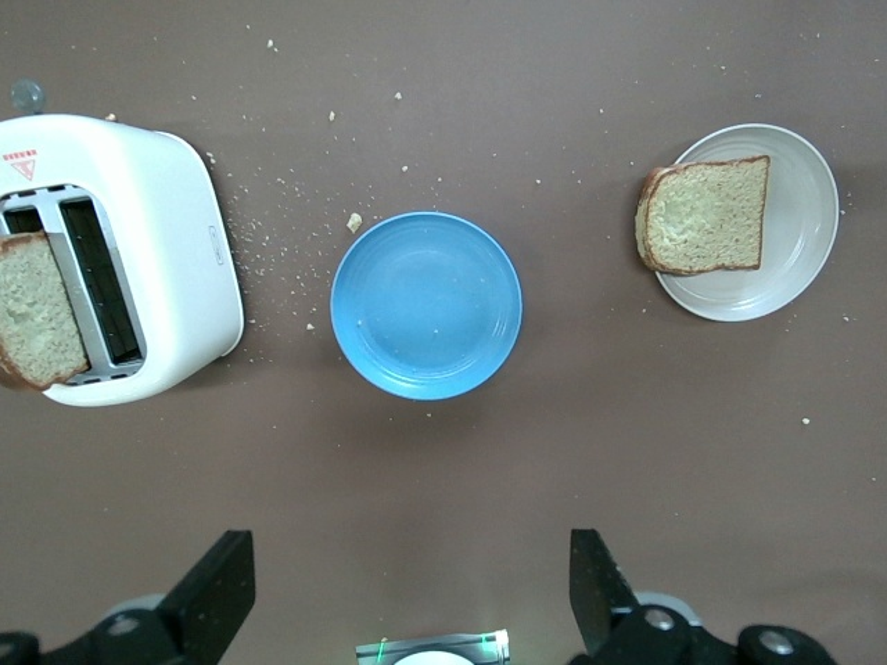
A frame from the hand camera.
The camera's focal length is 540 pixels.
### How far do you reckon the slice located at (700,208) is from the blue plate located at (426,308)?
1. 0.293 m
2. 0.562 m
1.

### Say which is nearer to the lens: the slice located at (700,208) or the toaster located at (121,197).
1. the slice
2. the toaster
2.

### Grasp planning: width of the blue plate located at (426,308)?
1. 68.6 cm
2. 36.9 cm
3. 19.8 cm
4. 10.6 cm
3.

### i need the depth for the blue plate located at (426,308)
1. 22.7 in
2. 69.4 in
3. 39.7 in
1.

